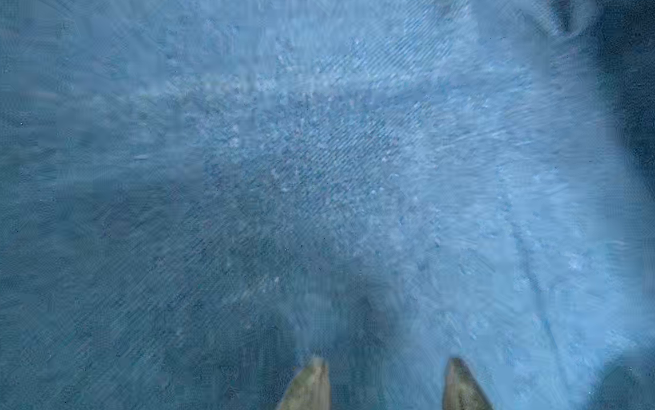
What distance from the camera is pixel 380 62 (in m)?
0.123

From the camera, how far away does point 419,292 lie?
0.389ft

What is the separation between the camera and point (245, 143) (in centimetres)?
11.4

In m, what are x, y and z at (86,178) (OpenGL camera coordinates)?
(-0.059, 0.007, -0.106)

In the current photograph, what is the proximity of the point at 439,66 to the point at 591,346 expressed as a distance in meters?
0.102

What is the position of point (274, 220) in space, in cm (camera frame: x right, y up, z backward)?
(-1.4, -0.4, -11.4)

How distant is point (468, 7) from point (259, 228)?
0.104 m

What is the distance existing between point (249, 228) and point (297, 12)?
0.212 ft

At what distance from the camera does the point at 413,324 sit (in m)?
0.117

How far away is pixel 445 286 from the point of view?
0.119m

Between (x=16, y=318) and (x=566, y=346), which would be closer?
(x=16, y=318)

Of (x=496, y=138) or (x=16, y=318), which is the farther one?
(x=496, y=138)

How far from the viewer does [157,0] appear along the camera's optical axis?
0.368 ft

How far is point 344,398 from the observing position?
113 millimetres

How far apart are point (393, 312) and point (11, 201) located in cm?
10.0

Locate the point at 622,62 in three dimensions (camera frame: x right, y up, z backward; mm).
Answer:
(116, 52, -132)

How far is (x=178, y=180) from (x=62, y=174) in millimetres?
26

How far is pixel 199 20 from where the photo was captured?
0.114m

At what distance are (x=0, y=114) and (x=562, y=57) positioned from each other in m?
0.177

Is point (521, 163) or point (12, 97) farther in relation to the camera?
point (521, 163)

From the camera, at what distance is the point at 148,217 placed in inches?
4.26
